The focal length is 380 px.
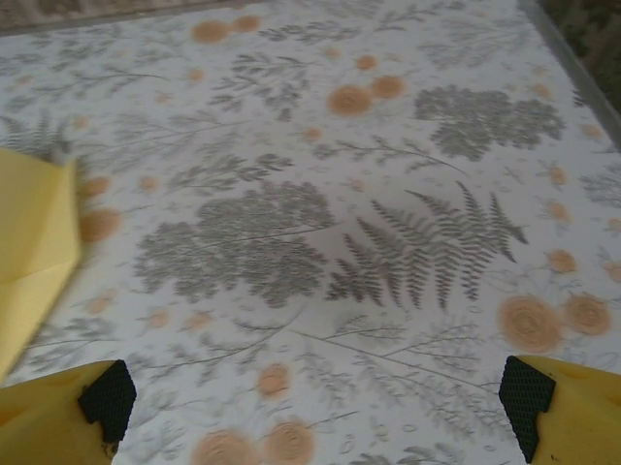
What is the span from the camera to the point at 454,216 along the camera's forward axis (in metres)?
0.295

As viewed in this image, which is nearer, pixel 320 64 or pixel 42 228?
pixel 42 228

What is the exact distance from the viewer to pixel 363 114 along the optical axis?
346mm

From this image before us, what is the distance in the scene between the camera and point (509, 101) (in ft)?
1.142

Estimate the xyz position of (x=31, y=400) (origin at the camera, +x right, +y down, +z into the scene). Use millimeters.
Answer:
(-52, 31, 70)

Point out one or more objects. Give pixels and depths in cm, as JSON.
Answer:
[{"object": "paper plane", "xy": [34, 242], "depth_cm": 28.5}]

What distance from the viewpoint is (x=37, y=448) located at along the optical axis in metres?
0.062

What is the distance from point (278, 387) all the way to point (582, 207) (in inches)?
10.54

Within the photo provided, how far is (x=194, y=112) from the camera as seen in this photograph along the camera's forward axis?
35.5 cm

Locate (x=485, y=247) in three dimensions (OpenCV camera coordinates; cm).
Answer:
(12.9, 1.1, 28.2)

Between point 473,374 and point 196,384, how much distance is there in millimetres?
180

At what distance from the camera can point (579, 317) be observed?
25.6cm

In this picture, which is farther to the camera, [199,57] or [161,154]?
[199,57]

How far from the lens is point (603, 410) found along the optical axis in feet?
0.211

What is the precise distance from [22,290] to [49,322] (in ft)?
0.098

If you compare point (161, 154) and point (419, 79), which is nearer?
point (161, 154)

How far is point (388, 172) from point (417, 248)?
7.1cm

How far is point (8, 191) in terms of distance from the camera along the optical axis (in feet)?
0.930
